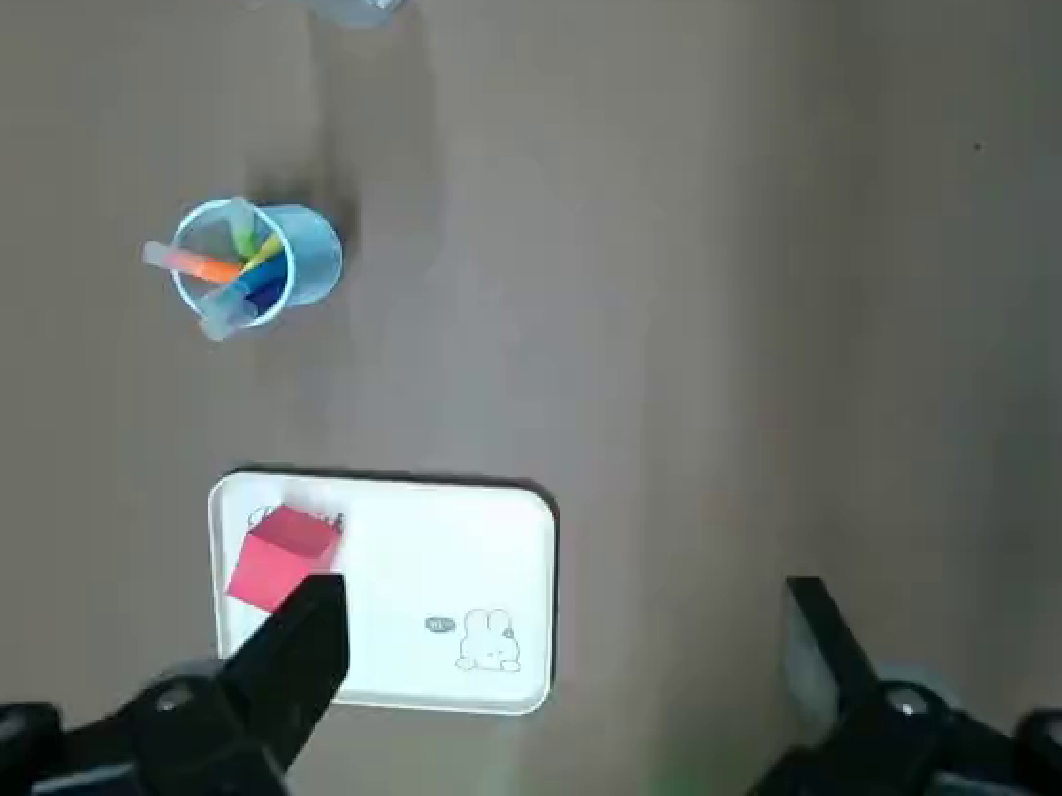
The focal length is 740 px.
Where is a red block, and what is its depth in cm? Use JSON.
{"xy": [283, 560], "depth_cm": 60.4}
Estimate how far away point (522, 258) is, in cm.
60.6
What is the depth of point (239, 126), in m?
0.59
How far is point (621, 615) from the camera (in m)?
0.66
